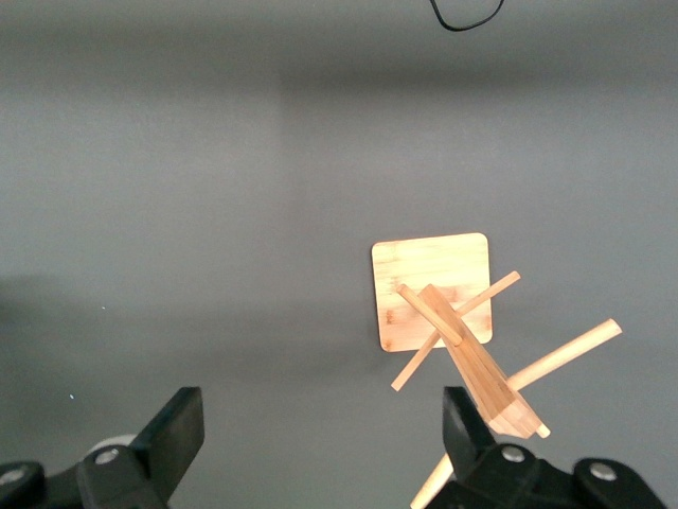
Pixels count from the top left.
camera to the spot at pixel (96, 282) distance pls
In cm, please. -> 60.9 cm
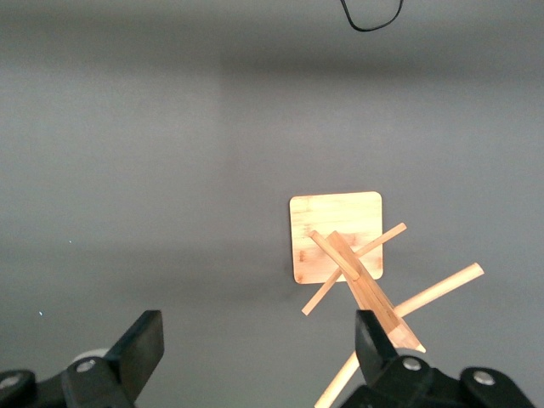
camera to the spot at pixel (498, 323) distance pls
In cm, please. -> 62.0 cm
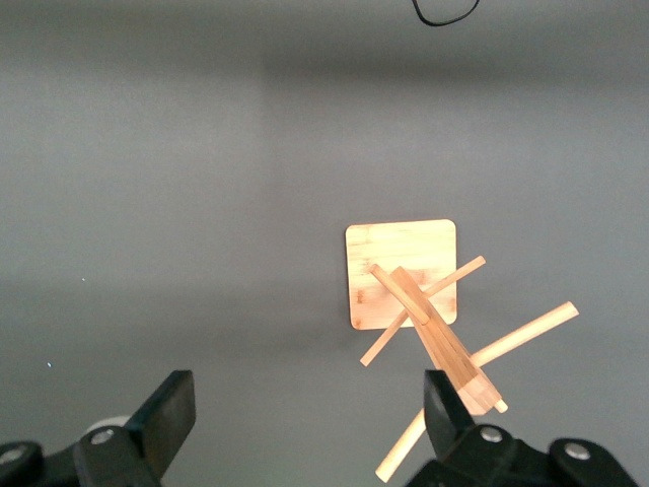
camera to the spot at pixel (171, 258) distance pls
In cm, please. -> 59.8 cm
